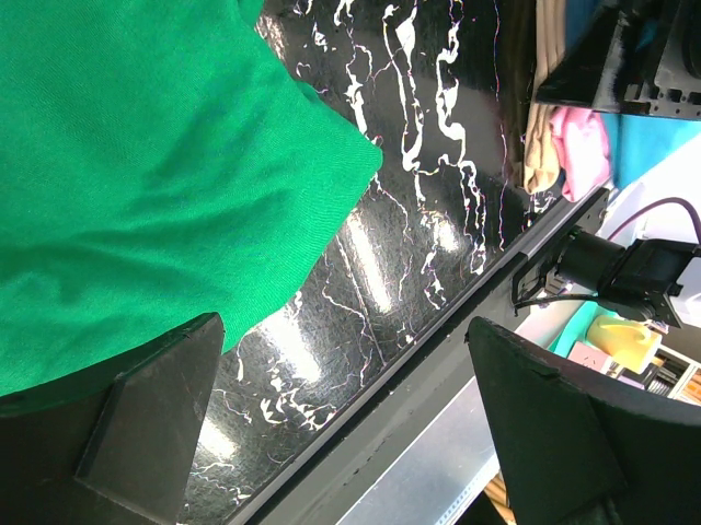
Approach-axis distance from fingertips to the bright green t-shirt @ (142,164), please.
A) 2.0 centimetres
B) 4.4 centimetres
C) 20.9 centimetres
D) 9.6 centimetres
B
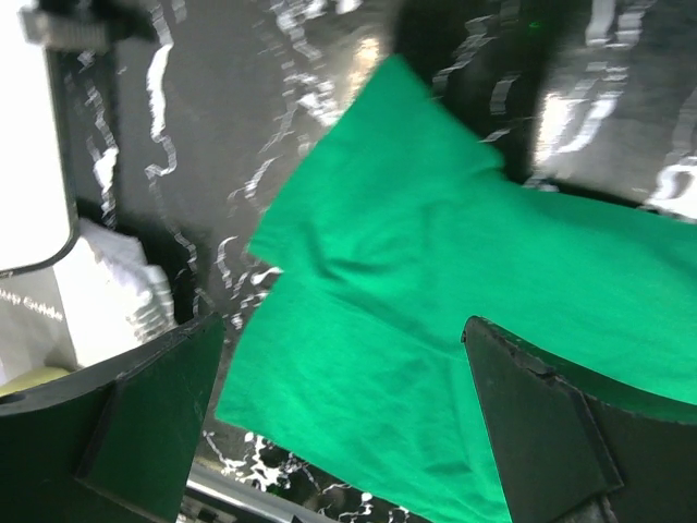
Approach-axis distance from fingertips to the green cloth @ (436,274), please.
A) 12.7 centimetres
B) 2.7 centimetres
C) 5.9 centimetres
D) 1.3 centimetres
C
